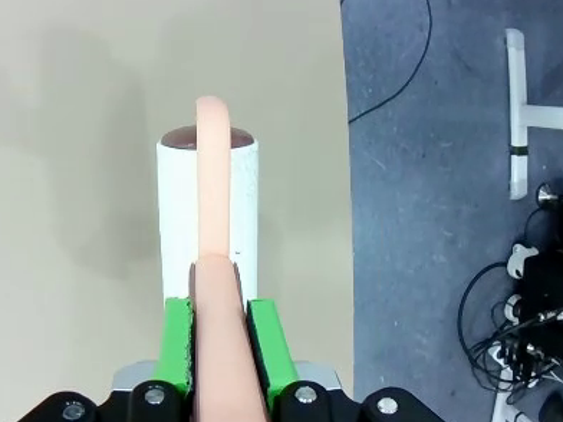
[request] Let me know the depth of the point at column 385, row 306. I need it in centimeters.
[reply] 139 cm
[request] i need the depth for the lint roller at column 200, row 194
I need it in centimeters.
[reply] 17 cm
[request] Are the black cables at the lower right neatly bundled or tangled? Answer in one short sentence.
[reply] The black cables are tangled.
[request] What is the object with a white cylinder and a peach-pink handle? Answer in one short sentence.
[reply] It is a lint roller.
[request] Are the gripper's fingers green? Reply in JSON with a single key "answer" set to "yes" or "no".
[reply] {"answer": "yes"}
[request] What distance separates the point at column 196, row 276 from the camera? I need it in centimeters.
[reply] 16 cm
